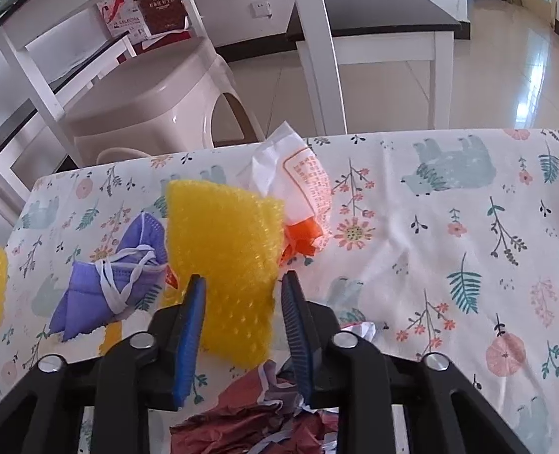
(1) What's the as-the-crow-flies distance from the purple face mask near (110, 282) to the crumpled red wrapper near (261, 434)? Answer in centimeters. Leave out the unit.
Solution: 11.4
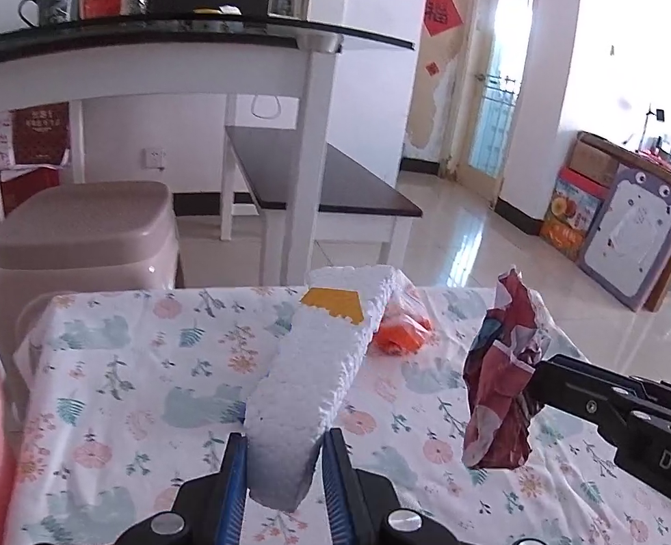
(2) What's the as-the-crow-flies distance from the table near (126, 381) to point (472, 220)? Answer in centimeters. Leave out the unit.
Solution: 247.5
